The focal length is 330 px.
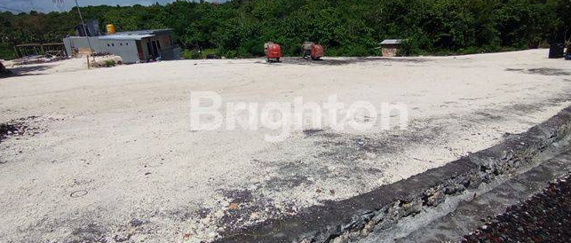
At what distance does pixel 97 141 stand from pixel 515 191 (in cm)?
720

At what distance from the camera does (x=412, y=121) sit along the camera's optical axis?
23.2 ft

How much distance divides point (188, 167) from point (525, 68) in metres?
15.5

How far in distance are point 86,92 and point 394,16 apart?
23901 mm

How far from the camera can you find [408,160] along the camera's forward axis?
499 centimetres

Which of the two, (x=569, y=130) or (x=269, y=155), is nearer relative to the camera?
(x=269, y=155)

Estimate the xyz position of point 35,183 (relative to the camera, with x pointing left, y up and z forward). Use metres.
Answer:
(3.55, -0.88, 4.83)

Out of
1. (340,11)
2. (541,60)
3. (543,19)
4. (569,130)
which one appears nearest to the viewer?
(569,130)

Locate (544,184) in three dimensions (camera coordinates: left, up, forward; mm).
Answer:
(-3800, -917, 4651)

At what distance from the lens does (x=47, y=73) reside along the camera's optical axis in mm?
17851

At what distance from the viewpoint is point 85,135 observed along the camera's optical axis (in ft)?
22.8

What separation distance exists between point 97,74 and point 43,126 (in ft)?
32.8

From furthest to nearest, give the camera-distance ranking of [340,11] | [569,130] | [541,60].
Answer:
[340,11] > [541,60] > [569,130]

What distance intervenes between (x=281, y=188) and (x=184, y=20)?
130 feet

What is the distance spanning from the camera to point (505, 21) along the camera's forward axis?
2562 centimetres

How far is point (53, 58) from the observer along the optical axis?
25.4 m

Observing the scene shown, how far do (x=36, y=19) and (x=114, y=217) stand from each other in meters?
56.7

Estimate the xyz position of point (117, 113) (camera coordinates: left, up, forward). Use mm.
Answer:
(4264, 195, 8533)

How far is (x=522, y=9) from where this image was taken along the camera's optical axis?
25.0m

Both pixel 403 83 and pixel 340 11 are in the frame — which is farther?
pixel 340 11

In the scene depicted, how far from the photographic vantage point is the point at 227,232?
134 inches

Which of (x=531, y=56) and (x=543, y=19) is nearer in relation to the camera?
(x=531, y=56)

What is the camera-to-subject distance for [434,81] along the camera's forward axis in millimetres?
11787
